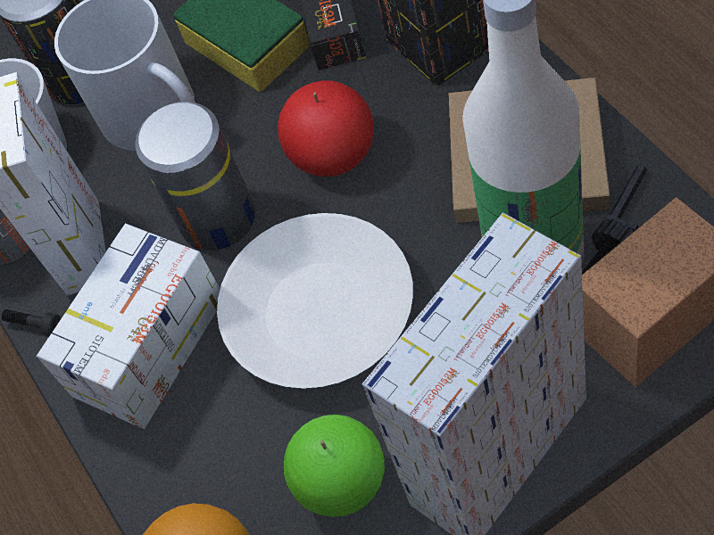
1. Would you say the hex key at column 627, row 196 lies more than 50 cm from where the camera is? Yes or no?
yes
2. Quick one: the surface at column 489, row 155 nearer the lens than the bolt at column 33, row 320? Yes or no?
yes
3. Estimate depth: the box at column 132, row 325.
91.0 cm
4. Give me the depth of the plate at column 314, row 300.
97.6 cm
5. Which is more close to camera, the surface at column 115, row 415 or the surface at column 36, row 398?
the surface at column 115, row 415
6. Does the surface at column 647, row 177 lie beyond 200 cm of the camera? Yes or no?
no
7. Q: distance between the bolt at column 33, row 320 and the box at column 132, row 325?
13.3 cm
8. At what distance from the camera does the surface at column 441, row 457 appear?
71.7 cm
